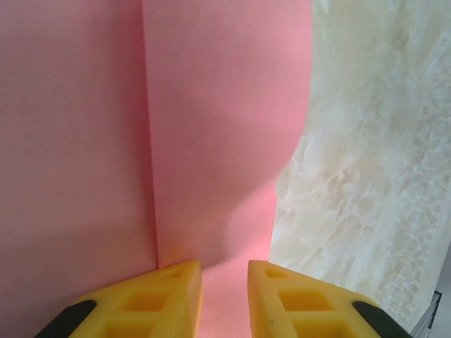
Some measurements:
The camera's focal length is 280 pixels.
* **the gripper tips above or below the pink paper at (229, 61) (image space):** below
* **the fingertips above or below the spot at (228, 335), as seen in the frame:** above
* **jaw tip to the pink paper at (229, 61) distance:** 3 inches
